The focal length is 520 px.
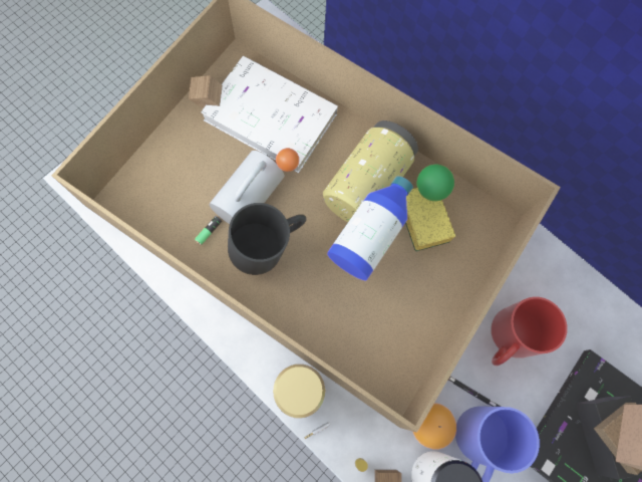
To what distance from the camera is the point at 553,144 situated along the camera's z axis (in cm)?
99.2

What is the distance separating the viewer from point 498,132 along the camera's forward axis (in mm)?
1083

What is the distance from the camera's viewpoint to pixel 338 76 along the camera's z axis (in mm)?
848

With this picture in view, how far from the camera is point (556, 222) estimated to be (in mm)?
1164

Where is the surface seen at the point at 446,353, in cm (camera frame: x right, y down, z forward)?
(17.9, 16.0, 74.5)

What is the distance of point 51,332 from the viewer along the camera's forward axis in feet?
4.790

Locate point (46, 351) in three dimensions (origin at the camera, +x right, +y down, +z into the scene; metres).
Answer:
(-0.755, 0.305, 1.445)

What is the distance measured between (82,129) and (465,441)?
1464mm

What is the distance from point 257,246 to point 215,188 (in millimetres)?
141

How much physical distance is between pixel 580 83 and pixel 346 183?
0.421 metres

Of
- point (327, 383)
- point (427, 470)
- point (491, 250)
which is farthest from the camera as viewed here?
point (491, 250)

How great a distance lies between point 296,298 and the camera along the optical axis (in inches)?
31.96

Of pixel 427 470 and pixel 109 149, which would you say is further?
pixel 109 149

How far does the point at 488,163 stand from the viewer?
0.800 metres

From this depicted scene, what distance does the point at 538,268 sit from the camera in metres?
0.843

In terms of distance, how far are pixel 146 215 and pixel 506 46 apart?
668mm

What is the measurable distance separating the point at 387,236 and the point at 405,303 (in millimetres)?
147

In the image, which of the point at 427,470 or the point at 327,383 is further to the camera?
the point at 327,383

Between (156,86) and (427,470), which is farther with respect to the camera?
(156,86)

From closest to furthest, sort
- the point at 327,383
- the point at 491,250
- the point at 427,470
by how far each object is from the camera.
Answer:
the point at 427,470
the point at 327,383
the point at 491,250

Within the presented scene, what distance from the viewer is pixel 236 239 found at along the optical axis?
0.787m

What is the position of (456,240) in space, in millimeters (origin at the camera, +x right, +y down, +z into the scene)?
(220, -1, 849)

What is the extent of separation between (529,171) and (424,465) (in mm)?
435
